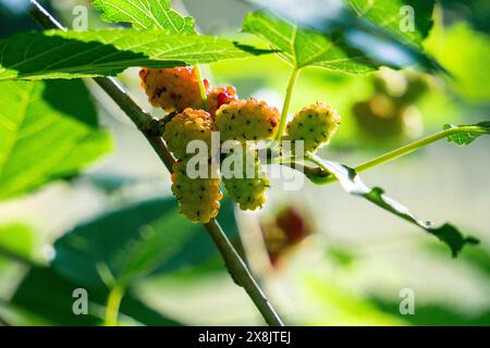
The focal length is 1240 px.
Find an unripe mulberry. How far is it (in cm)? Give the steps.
Pixel: (246, 179)
Edges: (241, 151), (252, 209)
Apparent span = sqrt((252 - 241)^2 + (209 - 151)^2) = 59 px
Real span ≈ 1.7 cm
Distance = focal length * real span / apparent span = 1240 * 1.7 / 59 = 35.7 cm
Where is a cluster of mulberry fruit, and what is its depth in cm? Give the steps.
Pixel: (229, 127)
Edges: (148, 99), (316, 149)
Apparent span = sqrt((316 - 148)^2 + (149 - 99)^2) = 175 px
Real span ≈ 5.1 cm
Distance = focal length * real span / apparent span = 1240 * 5.1 / 175 = 36.1 cm
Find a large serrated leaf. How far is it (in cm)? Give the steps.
Pixel: (393, 206)
Edges: (313, 156), (476, 243)
Apparent span = sqrt((476 - 313)^2 + (243 - 156)^2) = 185 px
Real span ≈ 5.2 cm
Distance = focal length * real span / apparent span = 1240 * 5.2 / 185 = 34.9 cm
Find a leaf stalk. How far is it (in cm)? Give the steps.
Pixel: (286, 102)
Edges: (278, 139), (296, 67)
Apparent span = sqrt((296 - 278)^2 + (139 - 67)^2) = 74 px
Real span ≈ 2.2 cm
Distance = focal length * real span / apparent span = 1240 * 2.2 / 74 = 36.9 cm
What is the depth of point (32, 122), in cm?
46.9
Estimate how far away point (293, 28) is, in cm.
36.1
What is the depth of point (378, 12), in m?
0.360
